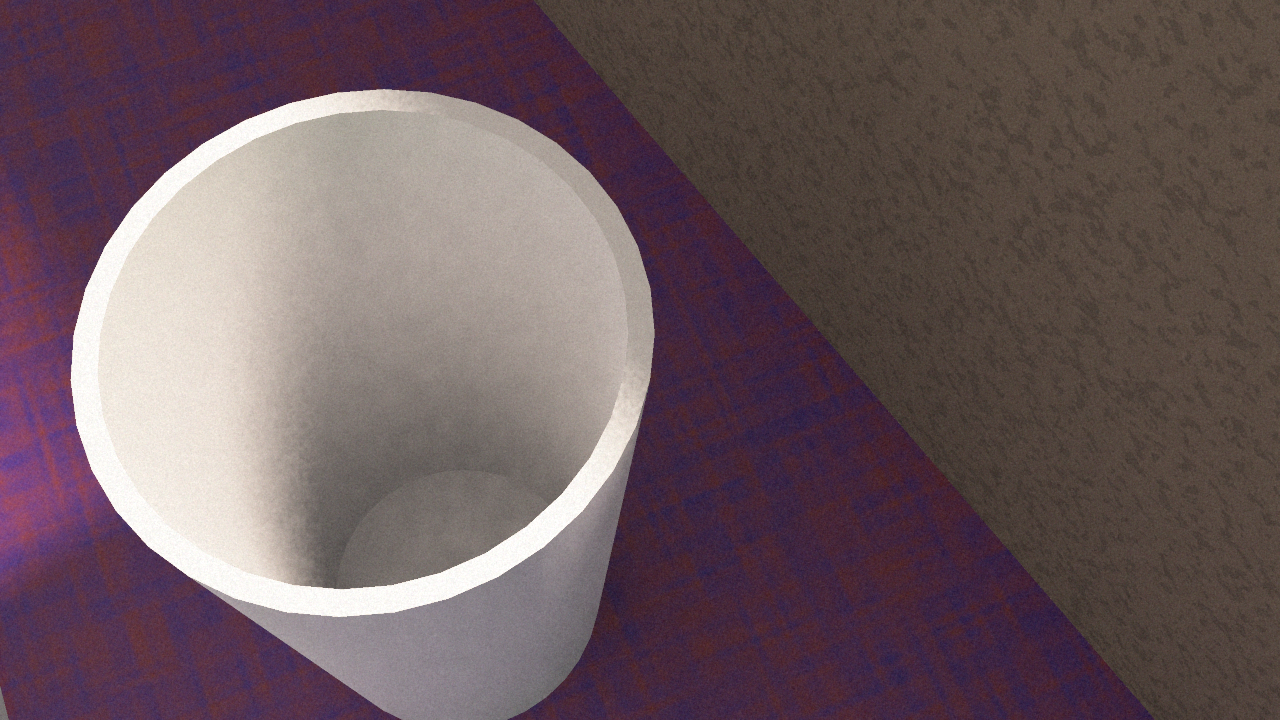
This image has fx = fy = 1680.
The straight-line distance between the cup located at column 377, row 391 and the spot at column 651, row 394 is 6 cm.
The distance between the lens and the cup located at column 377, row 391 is 26 cm.
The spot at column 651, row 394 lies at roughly 30 cm from the camera.
